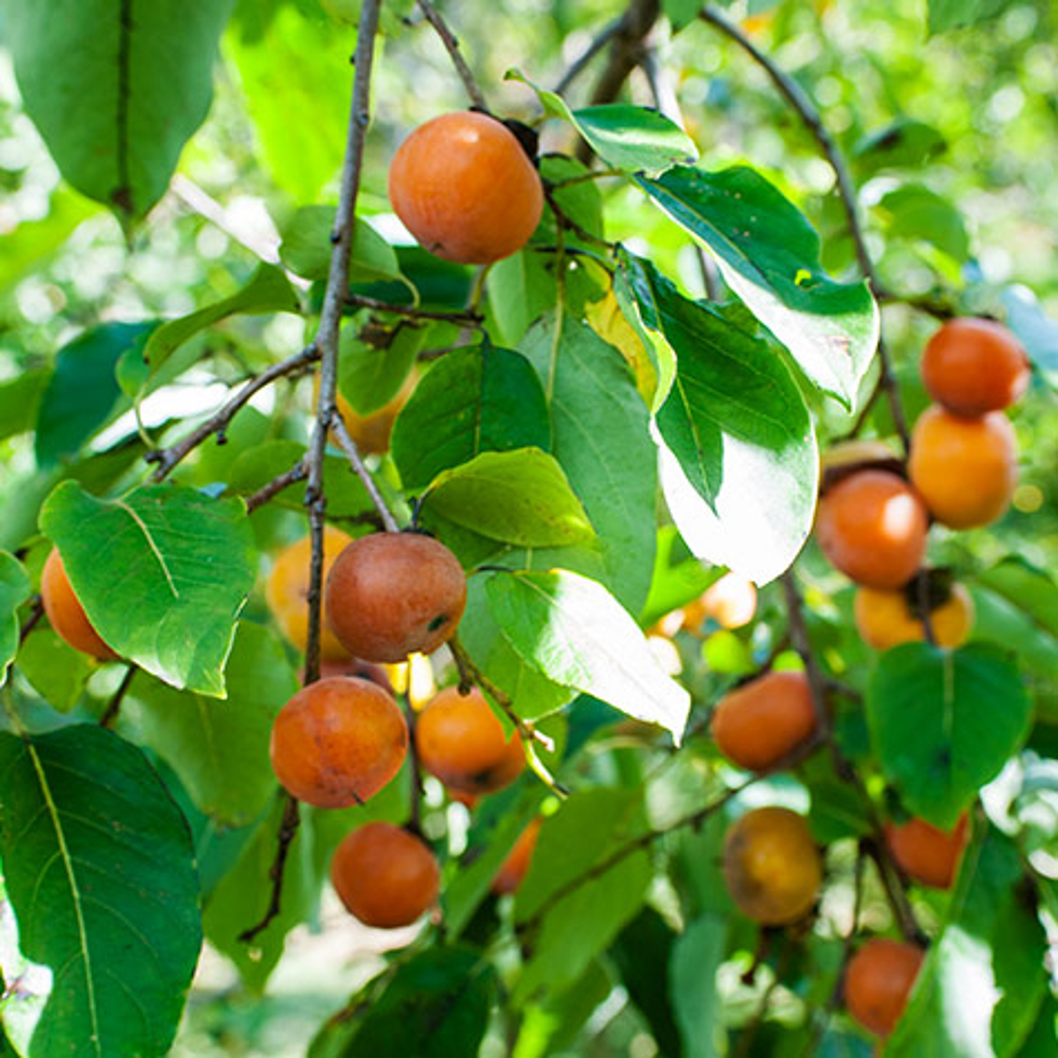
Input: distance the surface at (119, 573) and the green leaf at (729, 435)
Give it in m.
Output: About 0.14 m.
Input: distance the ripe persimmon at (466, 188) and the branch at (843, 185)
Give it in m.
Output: About 0.24 m.
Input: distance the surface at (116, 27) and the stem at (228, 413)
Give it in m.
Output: About 0.20 m.
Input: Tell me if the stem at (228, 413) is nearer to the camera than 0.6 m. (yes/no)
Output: yes
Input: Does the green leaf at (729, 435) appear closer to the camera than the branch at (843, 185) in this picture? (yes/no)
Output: yes
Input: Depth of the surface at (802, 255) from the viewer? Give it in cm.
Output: 46 cm, roughly.
